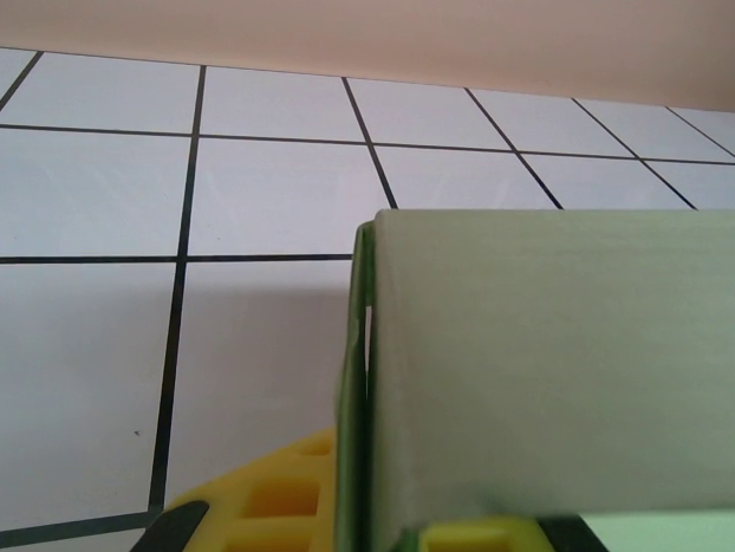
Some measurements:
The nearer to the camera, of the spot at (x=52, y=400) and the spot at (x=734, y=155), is the spot at (x=52, y=400).
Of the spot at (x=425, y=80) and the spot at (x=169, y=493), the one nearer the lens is the spot at (x=169, y=493).
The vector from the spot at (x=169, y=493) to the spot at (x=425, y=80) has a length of 0.355 metres.
